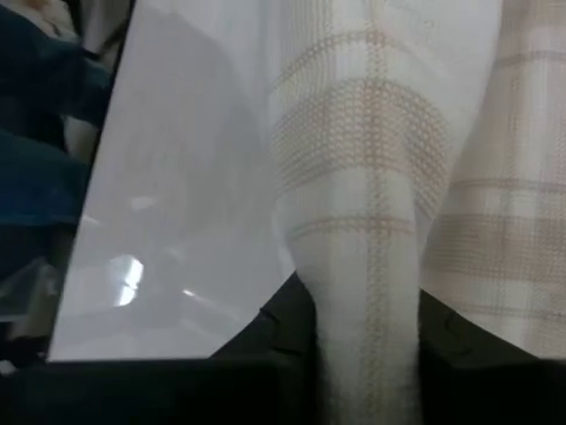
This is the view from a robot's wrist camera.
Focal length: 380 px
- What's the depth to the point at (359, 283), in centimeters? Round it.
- around 7 centimeters
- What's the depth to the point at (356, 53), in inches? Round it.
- around 3 inches
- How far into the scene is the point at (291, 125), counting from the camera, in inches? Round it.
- around 4 inches
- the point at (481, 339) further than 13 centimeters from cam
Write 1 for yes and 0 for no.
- 0
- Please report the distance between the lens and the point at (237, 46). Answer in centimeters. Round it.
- around 19 centimeters
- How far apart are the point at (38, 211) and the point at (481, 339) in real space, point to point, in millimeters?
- around 807 millimeters
